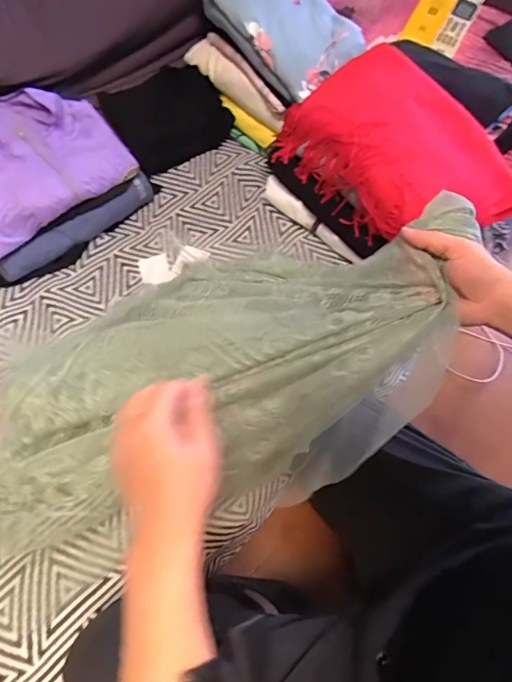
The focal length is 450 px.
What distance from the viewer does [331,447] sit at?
1.796 ft

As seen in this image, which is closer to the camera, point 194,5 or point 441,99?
point 441,99

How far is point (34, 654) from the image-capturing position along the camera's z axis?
1.747 ft

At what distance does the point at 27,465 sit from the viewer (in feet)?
1.712

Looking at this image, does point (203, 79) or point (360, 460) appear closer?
point (360, 460)

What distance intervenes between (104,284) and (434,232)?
0.547 metres

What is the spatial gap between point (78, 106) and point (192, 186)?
238mm

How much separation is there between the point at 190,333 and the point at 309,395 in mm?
166

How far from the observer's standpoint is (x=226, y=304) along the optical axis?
57.3 centimetres

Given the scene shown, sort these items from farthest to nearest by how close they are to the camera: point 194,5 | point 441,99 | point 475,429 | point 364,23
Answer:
point 475,429, point 364,23, point 194,5, point 441,99

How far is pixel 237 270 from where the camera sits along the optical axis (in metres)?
0.665

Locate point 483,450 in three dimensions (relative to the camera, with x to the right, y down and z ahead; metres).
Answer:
(0.571, 0.274, 1.129)

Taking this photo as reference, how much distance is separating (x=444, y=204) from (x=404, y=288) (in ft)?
0.331

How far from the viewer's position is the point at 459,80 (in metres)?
0.748

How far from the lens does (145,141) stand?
0.934m

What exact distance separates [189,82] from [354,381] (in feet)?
2.415

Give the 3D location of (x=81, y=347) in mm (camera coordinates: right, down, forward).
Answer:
(-231, 9, 593)

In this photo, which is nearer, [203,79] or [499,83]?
[499,83]

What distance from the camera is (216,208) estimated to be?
860mm

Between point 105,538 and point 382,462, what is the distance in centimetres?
36.1

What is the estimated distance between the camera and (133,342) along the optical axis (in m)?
0.569

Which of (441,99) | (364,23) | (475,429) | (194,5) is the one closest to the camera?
(441,99)

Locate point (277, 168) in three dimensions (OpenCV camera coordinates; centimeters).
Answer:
(3.7, -30.6, 78.4)
